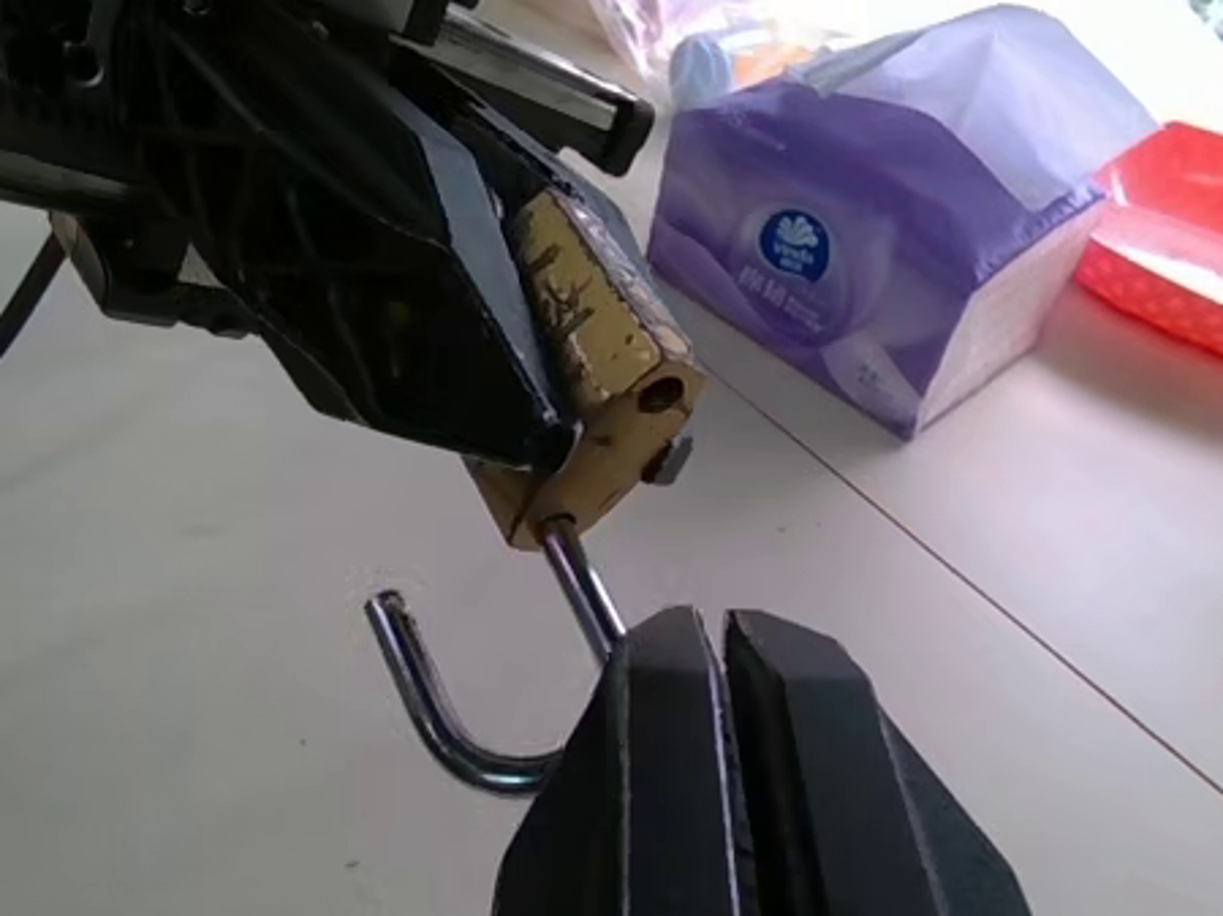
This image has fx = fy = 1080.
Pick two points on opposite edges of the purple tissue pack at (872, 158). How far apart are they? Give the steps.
Real size ≈ 15.6 cm
Edges: (694, 38), (1062, 286)
Size in pixels = √((1062 - 694)² + (286 - 38)²) = 444 px
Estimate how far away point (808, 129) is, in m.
0.334
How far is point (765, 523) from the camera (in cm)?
33.1
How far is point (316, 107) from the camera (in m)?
0.105
